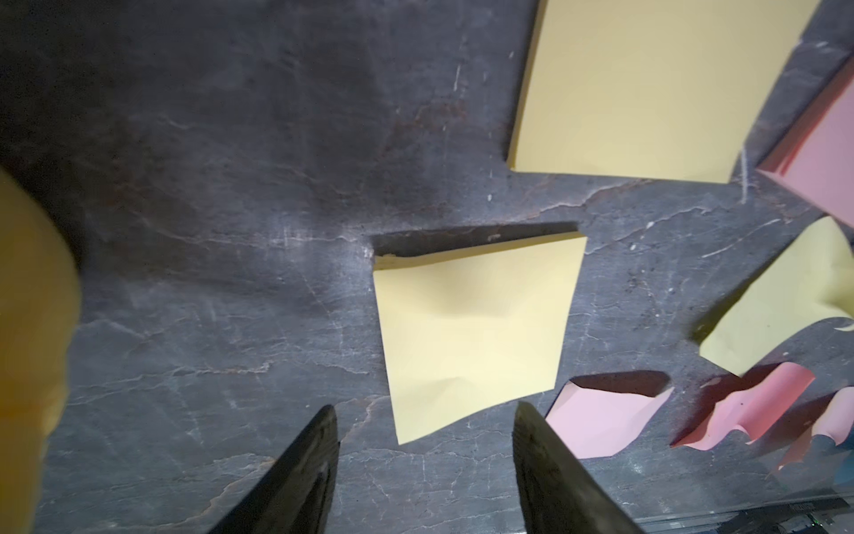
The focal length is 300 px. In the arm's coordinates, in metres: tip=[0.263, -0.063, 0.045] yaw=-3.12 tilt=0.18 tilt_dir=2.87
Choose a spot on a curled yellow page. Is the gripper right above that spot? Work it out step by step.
Curled yellow page: at (473, 306)
Where the gripper would land: (415, 360)
Offset right in the image ≈ 0.022 m
Offset up in the image ≈ 0.022 m
Image right, in the arm's axes = (cos(yaw), sin(yaw)) = (cos(-3.12), sin(-3.12)) = (-1.000, -0.022)
Image up, in the arm's axes = (-sin(yaw), cos(yaw)) = (0.022, -1.000)
Move = offset right × image right + offset up × image up = 0.022 × (-1.000, -0.022) + 0.022 × (0.022, -1.000) = (-0.022, -0.022) m
Target = tip + move = (0.263, -0.063) + (-0.022, -0.022) = (0.241, -0.085) m
Distance to move = √((-0.022)² + (-0.022)²) = 0.031 m
Lined up (within 0.02 m)? 0.031 ≥ 0.02, so no
